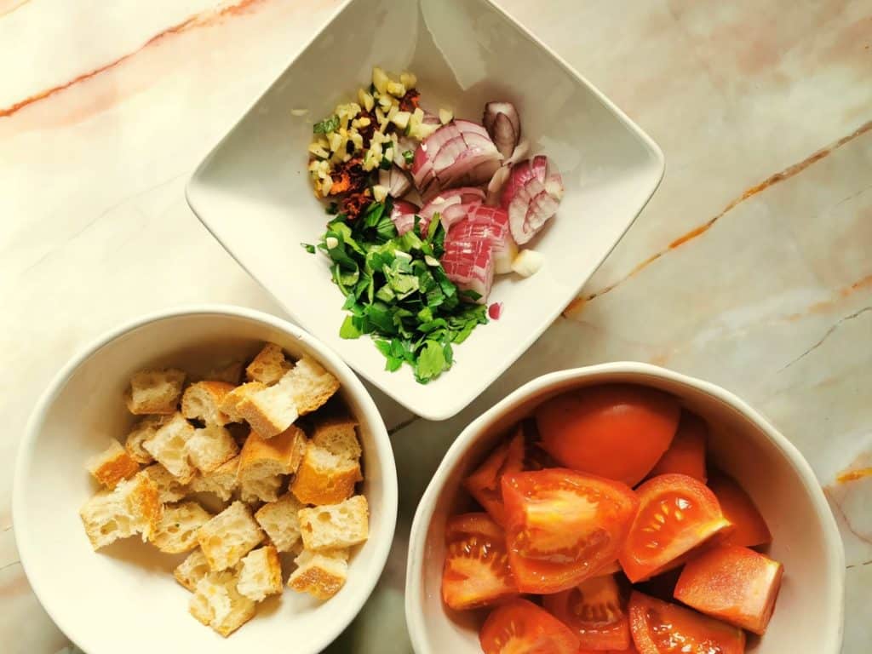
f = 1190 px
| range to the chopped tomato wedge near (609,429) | 0.432m |
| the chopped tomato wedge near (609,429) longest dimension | 0.050m |
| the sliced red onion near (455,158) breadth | 0.027m |
